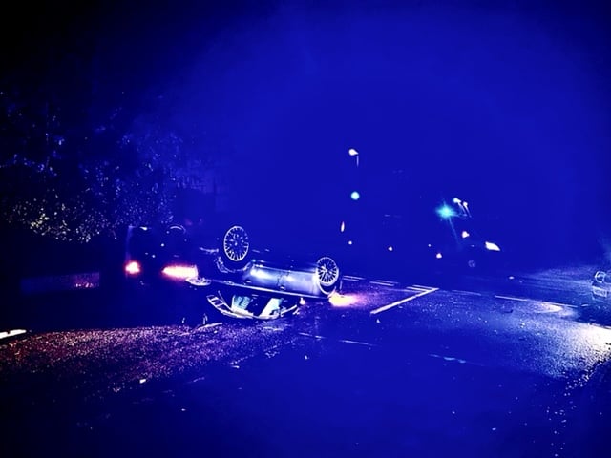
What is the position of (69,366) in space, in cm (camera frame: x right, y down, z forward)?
(-300, 175, 550)

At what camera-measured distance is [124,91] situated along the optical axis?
40.6ft

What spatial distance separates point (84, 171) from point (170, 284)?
218 inches

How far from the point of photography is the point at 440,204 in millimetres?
20719

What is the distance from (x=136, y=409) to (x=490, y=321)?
781 centimetres

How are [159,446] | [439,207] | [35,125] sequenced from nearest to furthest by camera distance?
[159,446] → [35,125] → [439,207]

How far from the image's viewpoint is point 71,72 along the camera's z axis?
10.9m

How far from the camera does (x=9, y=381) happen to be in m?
4.98

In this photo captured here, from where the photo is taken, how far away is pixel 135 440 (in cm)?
380

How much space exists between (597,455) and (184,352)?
4991mm

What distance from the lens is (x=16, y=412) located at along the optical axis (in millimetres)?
4227

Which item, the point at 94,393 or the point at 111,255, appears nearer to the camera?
the point at 94,393

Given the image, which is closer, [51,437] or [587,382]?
[51,437]

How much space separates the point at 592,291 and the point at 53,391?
15.7 meters

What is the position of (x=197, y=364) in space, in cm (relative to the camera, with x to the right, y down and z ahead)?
(-144, 181, 576)

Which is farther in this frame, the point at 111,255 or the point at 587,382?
the point at 111,255

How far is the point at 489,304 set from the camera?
456 inches

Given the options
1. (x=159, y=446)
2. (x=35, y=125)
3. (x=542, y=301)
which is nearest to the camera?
(x=159, y=446)

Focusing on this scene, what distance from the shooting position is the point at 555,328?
918cm

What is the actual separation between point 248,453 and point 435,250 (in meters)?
17.9

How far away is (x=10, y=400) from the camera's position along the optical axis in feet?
14.7

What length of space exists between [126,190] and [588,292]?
52.6 ft

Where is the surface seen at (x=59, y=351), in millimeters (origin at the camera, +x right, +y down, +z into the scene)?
(-3433, 1713, 6039)
